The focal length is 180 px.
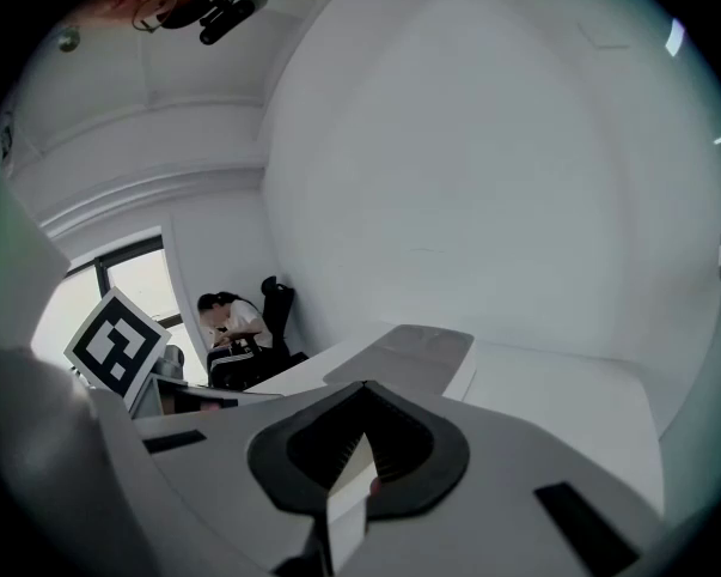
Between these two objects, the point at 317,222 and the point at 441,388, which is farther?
the point at 317,222

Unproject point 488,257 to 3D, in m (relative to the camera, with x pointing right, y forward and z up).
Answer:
(0.292, 0.358, 0.072)

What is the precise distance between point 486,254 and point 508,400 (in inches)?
12.05

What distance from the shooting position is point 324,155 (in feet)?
2.269

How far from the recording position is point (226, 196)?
4.729 ft

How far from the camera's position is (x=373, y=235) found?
0.619 m

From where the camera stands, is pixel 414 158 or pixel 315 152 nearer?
pixel 414 158

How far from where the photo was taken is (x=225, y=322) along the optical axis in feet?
3.822

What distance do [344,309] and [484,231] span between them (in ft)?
2.369

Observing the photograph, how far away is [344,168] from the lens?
0.626 m

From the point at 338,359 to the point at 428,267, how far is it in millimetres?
375

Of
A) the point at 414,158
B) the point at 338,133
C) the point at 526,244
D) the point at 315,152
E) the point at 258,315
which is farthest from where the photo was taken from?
the point at 258,315

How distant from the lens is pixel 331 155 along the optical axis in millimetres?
658

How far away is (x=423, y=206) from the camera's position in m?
0.445

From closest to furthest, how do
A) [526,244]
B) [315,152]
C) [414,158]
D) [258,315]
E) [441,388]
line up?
[441,388]
[526,244]
[414,158]
[315,152]
[258,315]

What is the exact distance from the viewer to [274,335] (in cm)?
135.6

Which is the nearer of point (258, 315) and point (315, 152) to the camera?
point (315, 152)

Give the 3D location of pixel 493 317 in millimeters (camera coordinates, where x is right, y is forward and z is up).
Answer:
(327, 381, -71)

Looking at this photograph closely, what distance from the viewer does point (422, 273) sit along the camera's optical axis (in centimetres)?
51.4

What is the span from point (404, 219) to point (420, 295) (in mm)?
233

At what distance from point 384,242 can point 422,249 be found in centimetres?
14.6

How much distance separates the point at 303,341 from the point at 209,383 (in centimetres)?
95.1

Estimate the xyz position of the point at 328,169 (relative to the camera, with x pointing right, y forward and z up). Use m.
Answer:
(-0.142, 0.704, 0.519)
